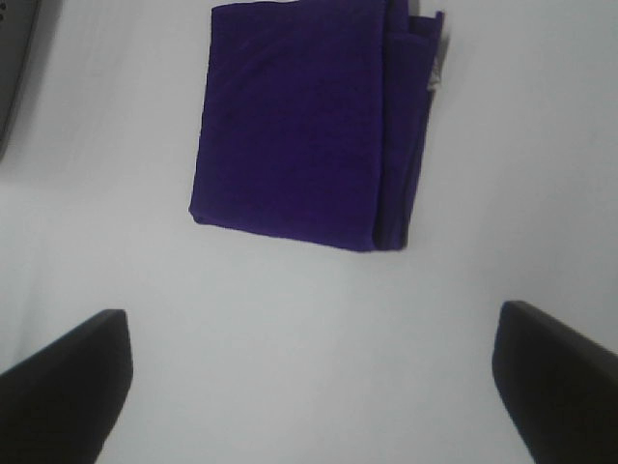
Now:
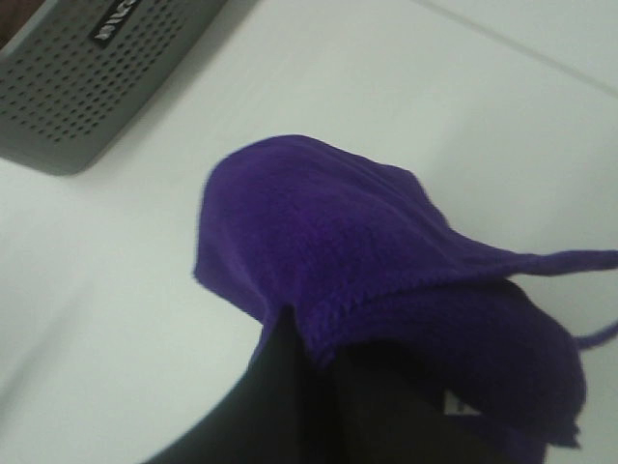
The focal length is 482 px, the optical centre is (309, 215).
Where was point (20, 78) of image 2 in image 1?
out of view
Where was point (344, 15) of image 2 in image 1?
out of view
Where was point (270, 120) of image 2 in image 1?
[127, 23]
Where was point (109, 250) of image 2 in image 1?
[36, 224]
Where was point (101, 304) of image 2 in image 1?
[47, 278]
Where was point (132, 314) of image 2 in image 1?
[75, 277]
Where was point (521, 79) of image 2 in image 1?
out of view
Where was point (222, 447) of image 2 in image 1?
on the gripper
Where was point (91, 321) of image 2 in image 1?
[44, 298]
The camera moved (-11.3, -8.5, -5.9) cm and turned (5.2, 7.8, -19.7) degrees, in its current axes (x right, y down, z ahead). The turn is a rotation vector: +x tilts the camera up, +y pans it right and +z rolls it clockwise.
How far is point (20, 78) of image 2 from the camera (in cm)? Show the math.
In image 1: out of view, so can't triangulate
Depth ≈ 37.5 cm
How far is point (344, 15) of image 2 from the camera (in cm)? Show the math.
In image 1: out of view, so can't triangulate
Depth ≈ 45.9 cm
